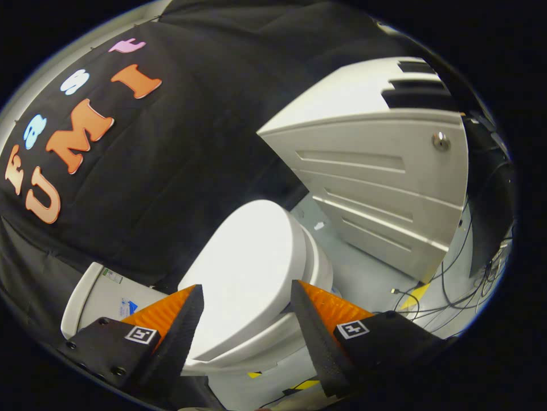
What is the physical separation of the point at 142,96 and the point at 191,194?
67.7 cm

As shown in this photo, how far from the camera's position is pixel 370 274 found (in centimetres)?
48.7

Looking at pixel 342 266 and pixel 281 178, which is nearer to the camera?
pixel 342 266

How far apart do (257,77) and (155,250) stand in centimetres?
131.9

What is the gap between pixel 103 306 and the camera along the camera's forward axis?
0.802 feet

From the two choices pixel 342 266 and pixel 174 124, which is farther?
pixel 174 124

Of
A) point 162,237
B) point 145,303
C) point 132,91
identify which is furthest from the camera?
point 162,237

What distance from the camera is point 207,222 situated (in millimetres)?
1041

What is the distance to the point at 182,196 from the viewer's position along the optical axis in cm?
90.5

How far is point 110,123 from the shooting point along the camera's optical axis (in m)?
0.558

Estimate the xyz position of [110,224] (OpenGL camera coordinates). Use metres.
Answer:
(-0.918, -0.112, -0.757)

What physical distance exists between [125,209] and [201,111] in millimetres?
718

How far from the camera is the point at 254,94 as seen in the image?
2.676 feet

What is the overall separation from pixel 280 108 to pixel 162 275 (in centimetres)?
146.6

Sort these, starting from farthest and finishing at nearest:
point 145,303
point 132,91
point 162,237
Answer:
1. point 162,237
2. point 132,91
3. point 145,303

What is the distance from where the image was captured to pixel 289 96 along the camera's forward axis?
2.867 ft

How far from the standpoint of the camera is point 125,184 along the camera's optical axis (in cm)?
72.5

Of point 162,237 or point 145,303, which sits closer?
point 145,303

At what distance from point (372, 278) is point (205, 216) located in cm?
90.6

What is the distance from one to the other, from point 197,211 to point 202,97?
2.324ft

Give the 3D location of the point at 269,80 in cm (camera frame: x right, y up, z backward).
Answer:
(1.4, 77.4, -79.6)

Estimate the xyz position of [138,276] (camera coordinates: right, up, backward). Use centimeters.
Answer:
(-94.8, -58.4, -98.2)

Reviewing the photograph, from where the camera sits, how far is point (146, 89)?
0.576 metres
